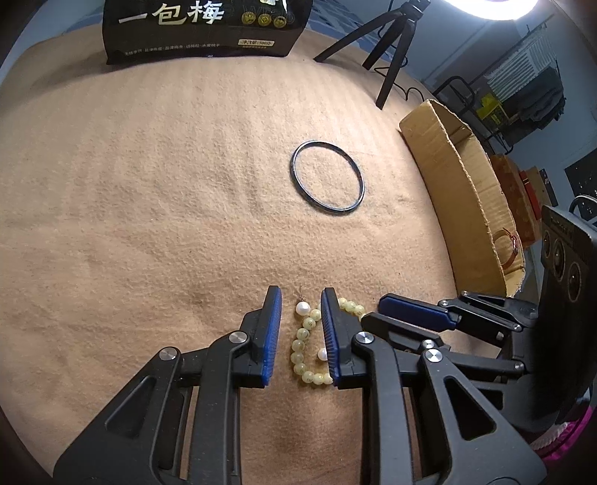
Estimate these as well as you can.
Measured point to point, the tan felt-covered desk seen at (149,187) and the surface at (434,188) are 11.1 inches apart.
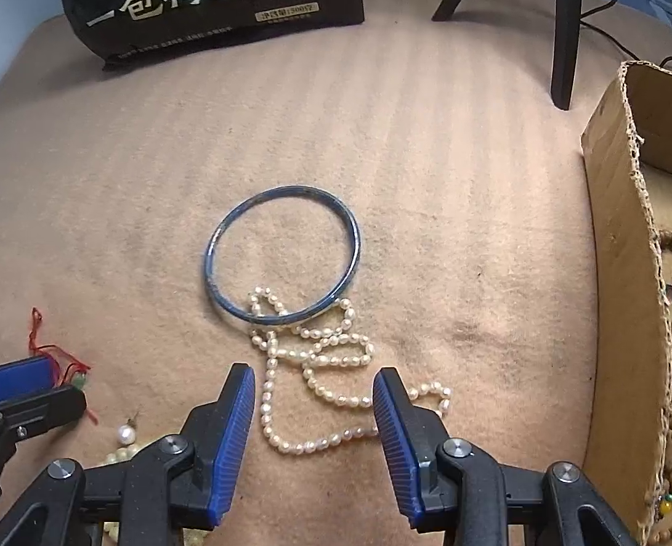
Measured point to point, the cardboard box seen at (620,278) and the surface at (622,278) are 0.1 inches apart.
